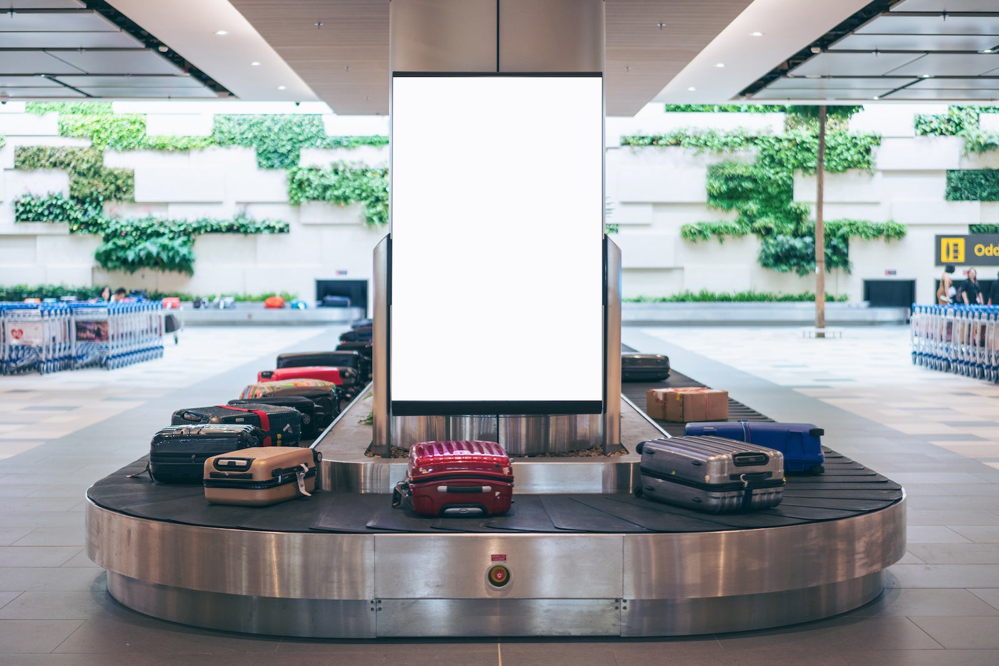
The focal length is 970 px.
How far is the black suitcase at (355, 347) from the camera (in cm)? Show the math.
Endpoints: (337, 344), (372, 355)
Actual size ≈ 39.9 cm
Size in pixels = √((372 − 337)² + (355 − 344)²) = 37 px
Depth = focal length × actual size / size in pixels = 970 × 39.9 / 37 = 1046.0 cm
